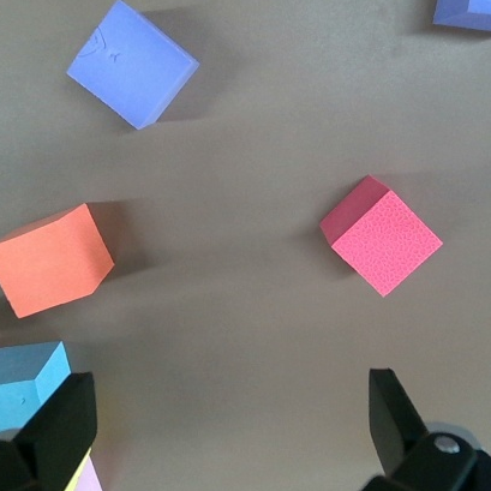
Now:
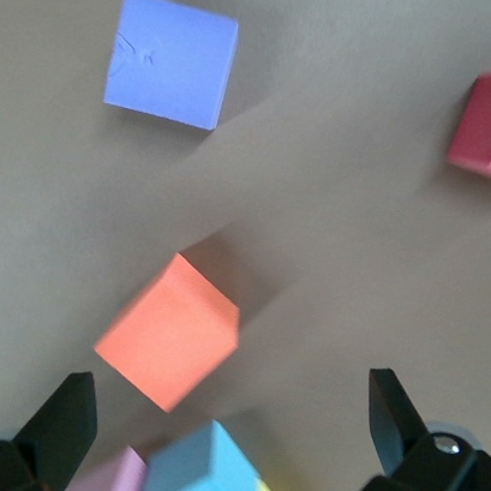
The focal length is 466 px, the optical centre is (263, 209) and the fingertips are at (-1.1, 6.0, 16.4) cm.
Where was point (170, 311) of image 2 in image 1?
[52, 247]
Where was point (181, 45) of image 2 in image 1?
[142, 58]
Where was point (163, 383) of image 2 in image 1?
[25, 298]
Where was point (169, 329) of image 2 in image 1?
[46, 259]
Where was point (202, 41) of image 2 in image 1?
[159, 63]
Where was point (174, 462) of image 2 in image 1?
[12, 359]
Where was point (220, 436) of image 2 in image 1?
[59, 353]
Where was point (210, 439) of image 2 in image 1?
[50, 353]
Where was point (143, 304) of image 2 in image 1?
[34, 233]
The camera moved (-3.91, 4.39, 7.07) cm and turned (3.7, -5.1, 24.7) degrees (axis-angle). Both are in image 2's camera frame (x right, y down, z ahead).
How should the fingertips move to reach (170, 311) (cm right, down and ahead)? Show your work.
Match in image 1: (52, 247)
Lens distortion: small
Corrected for the turn = (52, 247) rotated by (-3.7, 5.1, -24.7) degrees = (137, 350)
Disparity in y = 350 - 311 = 39 px
Pixels from centre = 350 - 209 = 141 px
Depth = (focal length × move down - pixels from centre × move ahead) / disparity = (466 × 4.39 - 141 × 7.07) / 39 = (2045.74 - 996.87) / 39 = 1048.87 / 39 = 26.9 cm
Right of the camera = (x - centre x) × depth / focal length = (170 - 263) × 26.9 / 466 = -5.4 cm
Down from the camera = (y - centre y) × depth / focal length = (311 - 209) × 26.9 / 466 = 5.9 cm
Offset = (right, down, depth) - fingertips = (-5.4, 5.9, 26.9) - (-1.1, 6.0, 16.4) = (-4.3, -0.1, 10.5) cm
Between the fingers? no
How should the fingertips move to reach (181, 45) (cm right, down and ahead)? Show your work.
Match in image 1: (142, 58)
Lens distortion: small
Corrected for the turn = (142, 58) rotated by (-3.7, 5.1, -24.7) degrees = (142, 146)
Disparity in y = 146 - 45 = 101 px
Pixels from centre = 146 - 209 = -63 px
Depth = (focal length × move down - pixels from centre × move ahead) / disparity = (466 × 4.39 - (-63) × 7.07) / 101 = (2045.74 - (-445.41)) / 101 = 2491.15 / 101 = 24.7 cm
Right of the camera = (x - centre x) × depth / focal length = (181 - 263) × 24.7 / 466 = -4.3 cm
Down from the camera = (y - centre y) × depth / focal length = (45 - 209) × 24.7 / 466 = -8.7 cm
Offset = (right, down, depth) - fingertips = (-4.3, -8.7, 24.7) - (-1.1, 6.0, 16.4) = (-3.2, -14.7, 8.3) cm
Between the fingers? no
